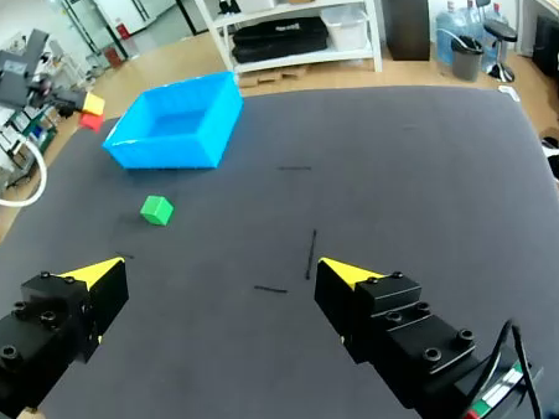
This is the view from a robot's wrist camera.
If you measured straight from the surface at [301, 389] to the green cube at [155, 208] with a ruler, what would you get? Answer: 29.1cm
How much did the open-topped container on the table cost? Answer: Can't tell from the photo.
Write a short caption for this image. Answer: A robot gripper above a grey table with a green cube and a blue bin.
From the camera, how far is the surface at [301, 389]? Answer: 20.6cm
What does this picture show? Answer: Black and yellow gripper fingers reach over a dark grey table holding a small green cube and an open blue box, with shelves and other equipment in the background.
